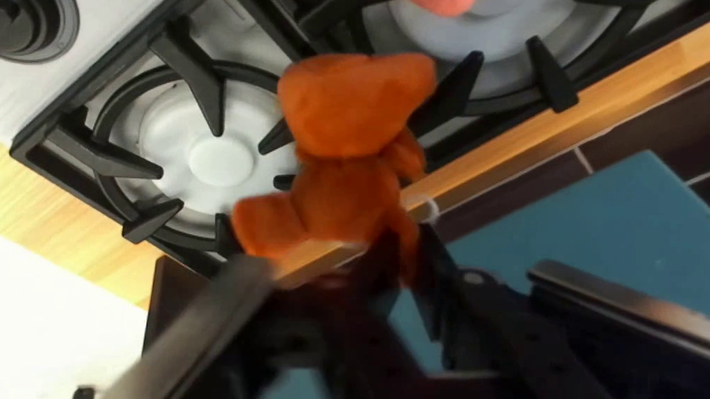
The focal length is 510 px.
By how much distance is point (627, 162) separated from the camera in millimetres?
229

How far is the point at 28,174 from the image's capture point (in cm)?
26.4

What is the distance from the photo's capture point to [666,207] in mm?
210

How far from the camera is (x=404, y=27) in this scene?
20.2 cm

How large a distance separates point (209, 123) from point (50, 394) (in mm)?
1822

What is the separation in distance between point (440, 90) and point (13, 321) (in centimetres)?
152.5

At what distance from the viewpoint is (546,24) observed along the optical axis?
20.6 centimetres

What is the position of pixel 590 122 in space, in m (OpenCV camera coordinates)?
(0.119, -0.039, 0.270)

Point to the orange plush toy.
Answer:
(340,193)

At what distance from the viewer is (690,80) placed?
25.6 centimetres

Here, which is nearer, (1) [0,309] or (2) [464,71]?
(2) [464,71]

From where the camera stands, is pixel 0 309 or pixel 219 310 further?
pixel 0 309

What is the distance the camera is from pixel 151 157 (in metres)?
0.237

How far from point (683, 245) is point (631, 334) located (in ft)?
0.352

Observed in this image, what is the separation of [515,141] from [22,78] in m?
0.234

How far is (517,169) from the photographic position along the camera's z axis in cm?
29.1

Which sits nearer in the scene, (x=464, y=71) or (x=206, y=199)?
(x=464, y=71)

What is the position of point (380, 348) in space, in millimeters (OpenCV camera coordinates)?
(5, 28, 96)
